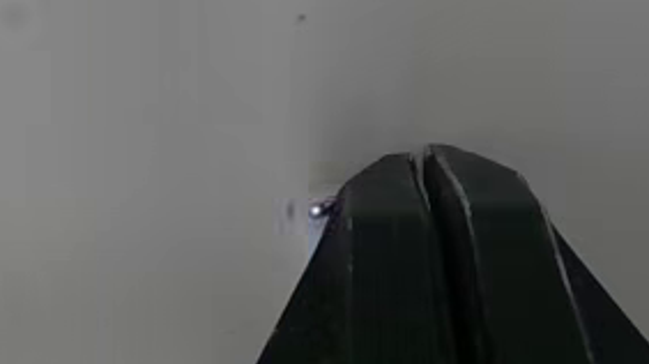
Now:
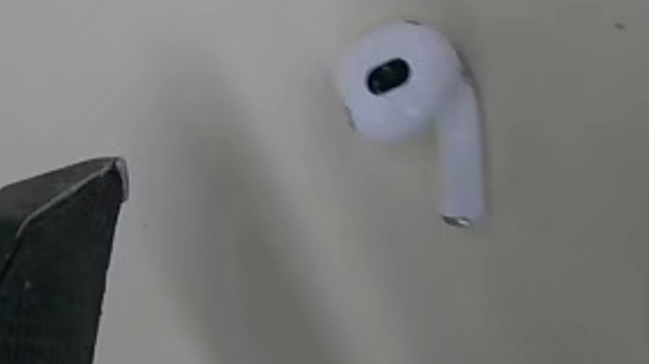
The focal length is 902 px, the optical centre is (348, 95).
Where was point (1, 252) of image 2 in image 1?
on the gripper
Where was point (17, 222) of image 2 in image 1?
on the gripper
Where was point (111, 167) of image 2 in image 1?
on the gripper
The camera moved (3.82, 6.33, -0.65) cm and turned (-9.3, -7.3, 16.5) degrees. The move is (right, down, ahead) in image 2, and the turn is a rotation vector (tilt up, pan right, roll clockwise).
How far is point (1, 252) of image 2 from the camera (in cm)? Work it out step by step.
Match in image 1: it moves with the camera, so can't triangulate
Estimated depth: about 7.1 cm
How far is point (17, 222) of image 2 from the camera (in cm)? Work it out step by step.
Match in image 1: it moves with the camera, so can't triangulate
Estimated depth: about 7.5 cm
